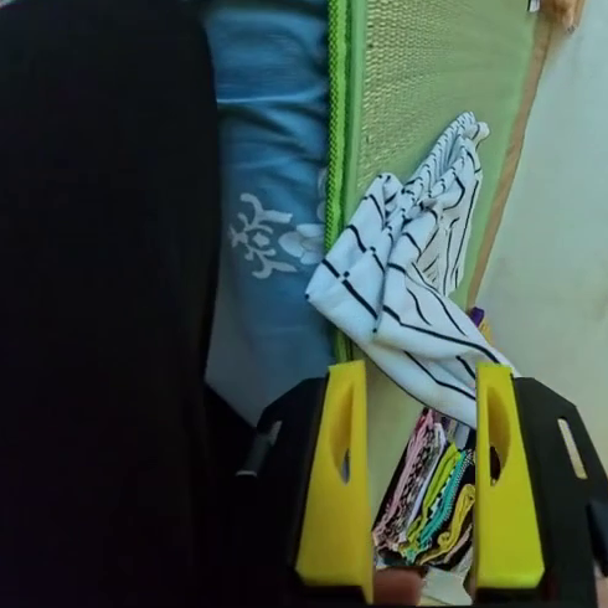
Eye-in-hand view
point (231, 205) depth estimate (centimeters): 28.1
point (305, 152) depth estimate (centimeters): 23.1
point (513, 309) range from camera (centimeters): 129.8
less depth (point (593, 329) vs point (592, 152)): point (592, 152)
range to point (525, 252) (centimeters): 115.9
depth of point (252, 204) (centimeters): 27.1
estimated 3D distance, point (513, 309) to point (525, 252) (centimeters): 27.2
